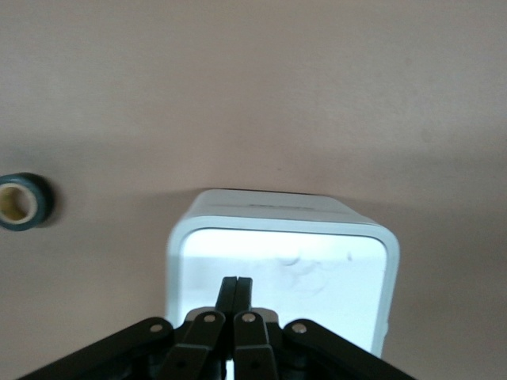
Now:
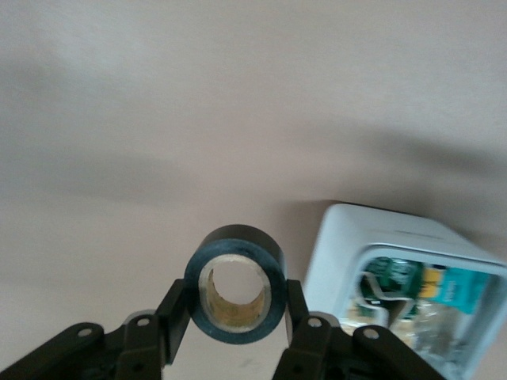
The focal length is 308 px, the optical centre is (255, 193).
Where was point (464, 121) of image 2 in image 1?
[339, 76]
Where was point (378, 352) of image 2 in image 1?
on the gripper
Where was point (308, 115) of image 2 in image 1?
[154, 89]
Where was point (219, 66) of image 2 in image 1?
[36, 43]
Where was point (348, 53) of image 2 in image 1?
[185, 12]
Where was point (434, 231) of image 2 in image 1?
[314, 204]
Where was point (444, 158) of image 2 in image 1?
[327, 122]
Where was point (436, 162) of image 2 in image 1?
[319, 128]
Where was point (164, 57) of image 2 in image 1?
out of view
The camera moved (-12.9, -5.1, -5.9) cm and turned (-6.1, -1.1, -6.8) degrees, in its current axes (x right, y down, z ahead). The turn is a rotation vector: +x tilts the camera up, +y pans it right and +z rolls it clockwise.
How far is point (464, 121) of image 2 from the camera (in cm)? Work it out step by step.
Same point in image 1: (339, 76)
Lens distortion: small
With the camera's turn undone = (339, 76) rotated by (6.1, 1.1, 6.8) degrees = (365, 48)
Shift in x = 365 − 464 = -99 px
Pixels from centre = 365 − 255 = 110 px
Depth = (focal length × move right − pixels from centre × move ahead) / shift = (308 × (-12.9) − 110 × (-5.9)) / (-99) = (-3973.2 − (-649)) / (-99) = -3324.2 / (-99) = 33.6 cm
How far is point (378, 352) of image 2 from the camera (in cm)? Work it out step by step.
Same point in image 1: it moves with the camera, so can't triangulate
Estimated depth ≈ 9.7 cm
